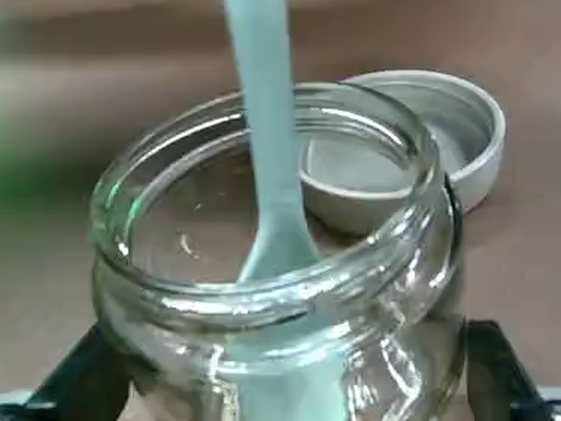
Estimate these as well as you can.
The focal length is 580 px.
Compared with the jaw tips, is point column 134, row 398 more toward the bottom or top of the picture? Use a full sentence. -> Point column 134, row 398 is closer to the bottom edge than the jaw tips.
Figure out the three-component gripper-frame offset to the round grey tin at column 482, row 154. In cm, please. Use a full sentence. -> Getting the fingertips onto the round grey tin at column 482, row 154 requires moving 5.9 cm right, 4.0 cm up and 4.5 cm forward.
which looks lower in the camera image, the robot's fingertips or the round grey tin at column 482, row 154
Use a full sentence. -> In the camera image, the robot's fingertips appear lower than the round grey tin at column 482, row 154.
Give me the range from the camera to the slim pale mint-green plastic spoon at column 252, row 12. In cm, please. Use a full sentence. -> In camera coordinates, the slim pale mint-green plastic spoon at column 252, row 12 has a depth of 10.6 cm.
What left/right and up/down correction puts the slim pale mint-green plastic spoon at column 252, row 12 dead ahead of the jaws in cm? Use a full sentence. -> Along its own axes, the gripper should go toward the slim pale mint-green plastic spoon at column 252, row 12 by 0.6 cm left and 8.0 cm up.
